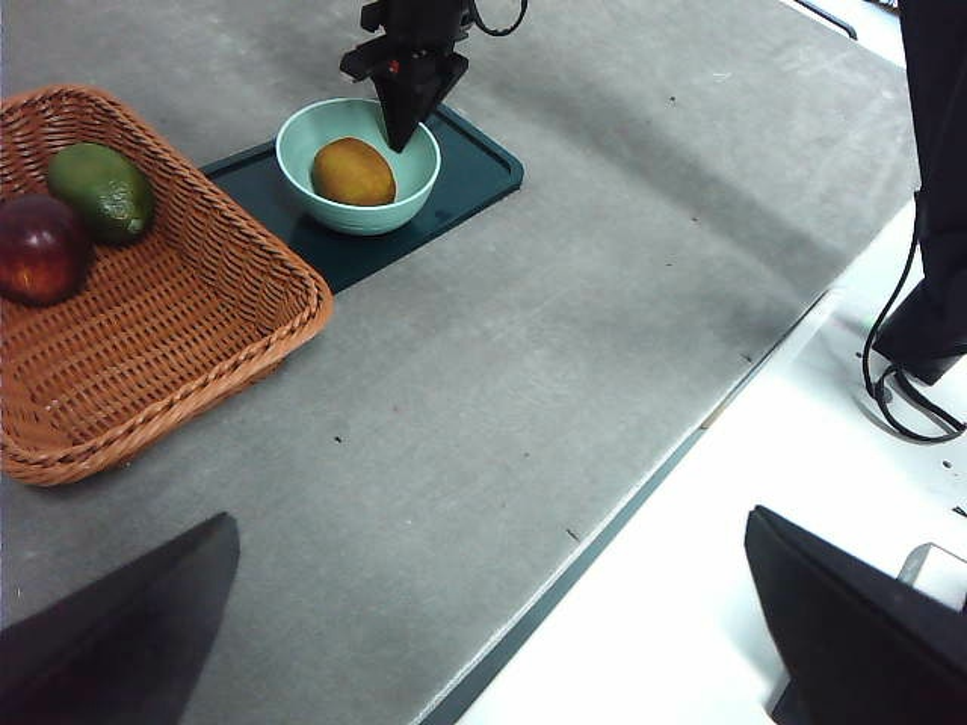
Query: How wide should I open the fingers to get around the golden oval fruit?
Result: approx. 6.1 cm
